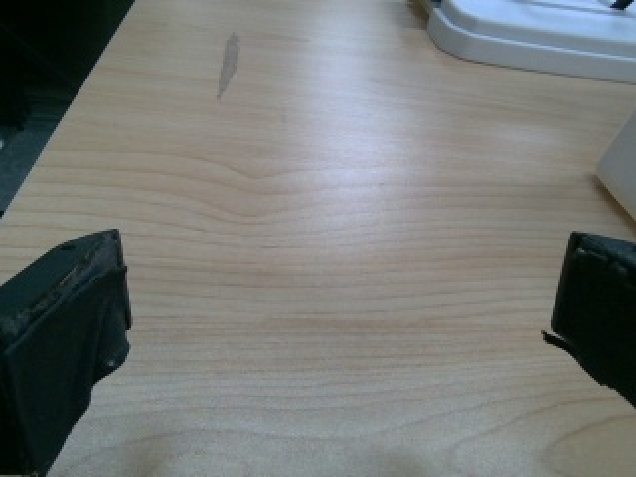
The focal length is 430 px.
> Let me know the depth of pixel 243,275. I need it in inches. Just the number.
7.6
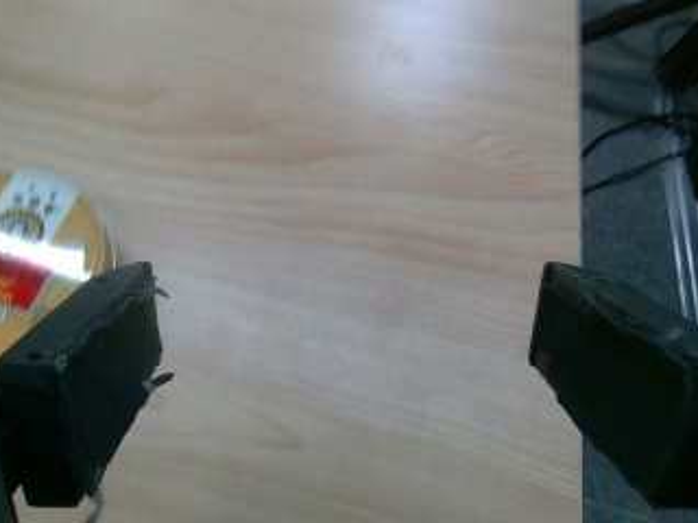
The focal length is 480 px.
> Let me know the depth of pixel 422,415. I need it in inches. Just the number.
6.7
